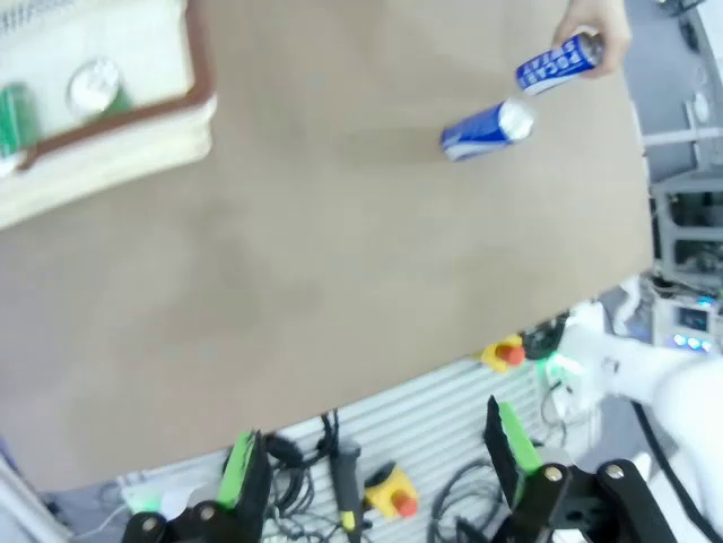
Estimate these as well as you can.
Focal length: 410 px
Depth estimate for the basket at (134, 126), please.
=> Around 9.0 inches.
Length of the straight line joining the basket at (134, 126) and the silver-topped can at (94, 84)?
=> Around 9.4 inches, point to point.
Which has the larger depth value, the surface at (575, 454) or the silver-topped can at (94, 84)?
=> It's the surface at (575, 454).
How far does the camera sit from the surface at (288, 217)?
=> The camera is 18.2 inches from the surface at (288, 217).
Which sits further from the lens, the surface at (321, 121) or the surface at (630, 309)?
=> The surface at (630, 309) is the farther one.
